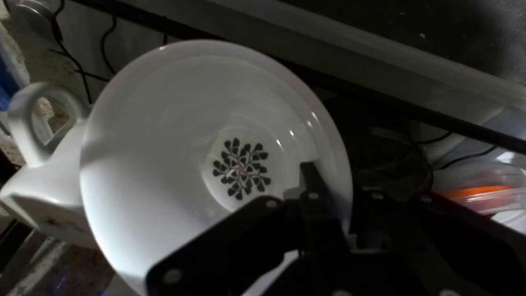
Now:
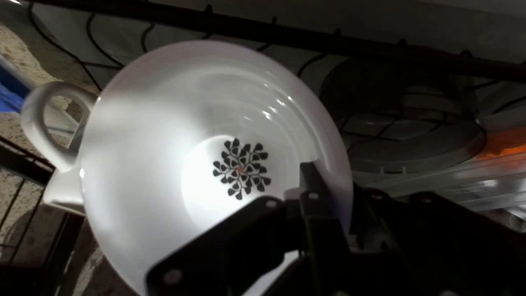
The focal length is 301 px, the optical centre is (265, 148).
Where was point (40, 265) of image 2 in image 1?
out of view
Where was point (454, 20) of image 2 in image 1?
[408, 80]
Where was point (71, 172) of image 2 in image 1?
[42, 168]
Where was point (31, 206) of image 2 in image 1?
out of view
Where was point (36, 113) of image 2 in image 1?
[27, 104]
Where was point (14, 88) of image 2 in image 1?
[6, 85]
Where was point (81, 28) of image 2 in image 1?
[96, 38]
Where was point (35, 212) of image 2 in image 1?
out of view
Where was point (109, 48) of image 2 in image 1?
[115, 61]
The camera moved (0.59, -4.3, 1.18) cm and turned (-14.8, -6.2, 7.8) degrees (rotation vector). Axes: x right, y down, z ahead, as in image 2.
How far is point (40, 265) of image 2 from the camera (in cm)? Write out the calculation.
In image 1: out of view, so can't triangulate
Depth ≈ 31.9 cm
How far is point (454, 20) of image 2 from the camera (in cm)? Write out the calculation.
In image 1: (408, 80)
Lens distortion: small
Corrected for the turn = (408, 80) rotated by (14.8, 6.2, -7.8) degrees = (451, -42)
Parallax in y = -42 - 20 = -62 px
Pixels from centre = -42 - 148 = -190 px
Depth = (focal length · move down - pixels from centre · move ahead) / parallax = (301 · (-4.3) - (-190) · 1.18) / (-62) = (-1294.3 - (-224.2)) / (-62) = -1070.1 / (-62) = 17.3 cm
